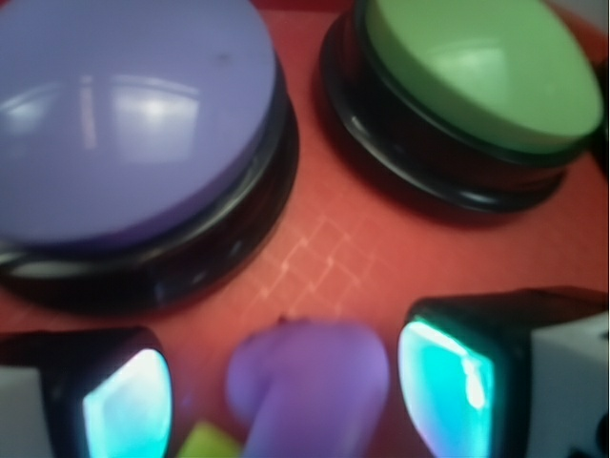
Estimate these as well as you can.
Tell me how far into the scene pixel (356, 264) sits, measured from the camera.
Approx. 9.5 centimeters
In terms of distance to the camera, which is greater: pixel (500, 115) or pixel (595, 155)?
Pixel (595, 155)
I want to know how far pixel (540, 156) is from the camera.
Approx. 8.3 centimeters
Can you tell if pixel (434, 157) is more than 5 centimeters away from the camera? (Y/N)
Y
